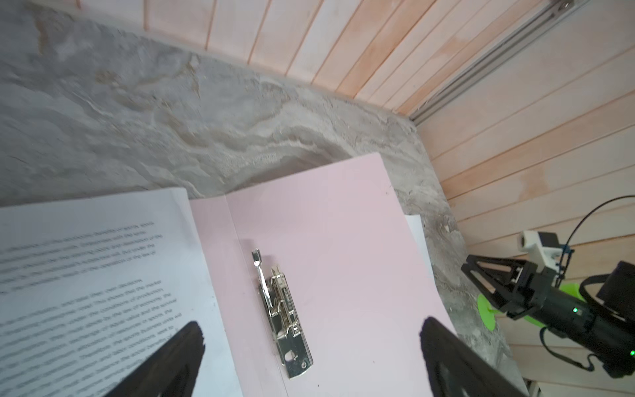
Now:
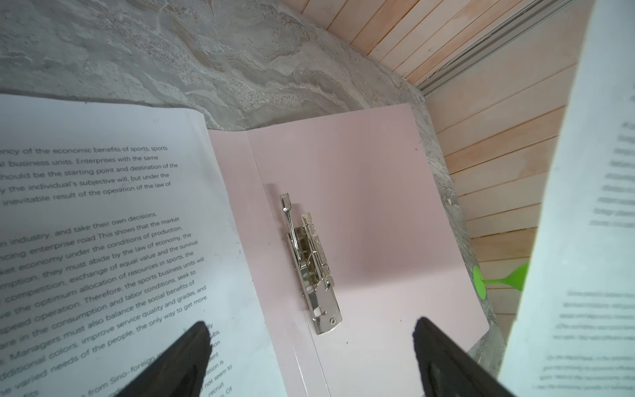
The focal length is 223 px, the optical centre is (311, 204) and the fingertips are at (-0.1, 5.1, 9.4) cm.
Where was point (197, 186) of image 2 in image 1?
[177, 251]
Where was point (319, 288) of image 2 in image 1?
[288, 334]
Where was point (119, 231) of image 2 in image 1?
[111, 297]
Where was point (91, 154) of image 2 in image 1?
[92, 237]
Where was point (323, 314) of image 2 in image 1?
[294, 359]
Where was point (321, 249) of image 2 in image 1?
[289, 297]
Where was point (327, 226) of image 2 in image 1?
[298, 273]
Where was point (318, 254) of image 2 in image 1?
[286, 303]
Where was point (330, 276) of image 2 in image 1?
[298, 322]
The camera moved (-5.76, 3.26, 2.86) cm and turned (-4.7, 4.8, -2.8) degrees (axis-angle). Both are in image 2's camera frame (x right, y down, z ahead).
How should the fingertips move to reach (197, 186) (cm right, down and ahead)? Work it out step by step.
Same point in image 1: (177, 251)
Lens distortion: small
Without the rotation = (177, 251) rotated by (4.7, -4.8, 2.8) degrees = (150, 227)
Parallax in x = 150 - 197 = -47 px
Pixels from centre = 150 - 311 = -161 px
Depth = (focal length * move right - pixels from centre * move ahead) / parallax = (223 * (-5.76) - (-161) * 2.86) / (-47) = (-1284.48 - (-460.46)) / (-47) = -824.02 / (-47) = 17.5 cm
Right of the camera = (x - centre x) * depth / focal length = (197 - 311) * 17.5 / 223 = -8.9 cm
Down from the camera = (y - centre y) * depth / focal length = (186 - 204) * 17.5 / 223 = -1.4 cm
From the fingertips = (right, down, depth) - fingertips = (-8.9, -1.4, 17.5) - (-0.1, 5.1, 9.4) = (-8.8, -6.5, 8.1) cm
Is that point where the fingertips would close? no
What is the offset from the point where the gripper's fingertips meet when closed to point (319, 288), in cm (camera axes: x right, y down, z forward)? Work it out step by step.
Same point in image 1: (288, 334)
Lens distortion: small
Without the rotation = (288, 334) rotated by (4.7, -4.8, 2.8) degrees = (265, 310)
Parallax in x = 265 - 319 = -54 px
Pixels from centre = 265 - 311 = -46 px
Depth = (focal length * move right - pixels from centre * move ahead) / parallax = (223 * (-5.76) - (-46) * 2.86) / (-54) = (-1284.48 - (-131.56)) / (-54) = -1152.92 / (-54) = 21.4 cm
Right of the camera ≈ 0.8 cm
Down from the camera ≈ 7.5 cm
From the fingertips = (right, down, depth) - fingertips = (0.8, 7.5, 21.4) - (-0.1, 5.1, 9.4) = (0.9, 2.4, 12.0) cm
Is that point where the fingertips would close? no
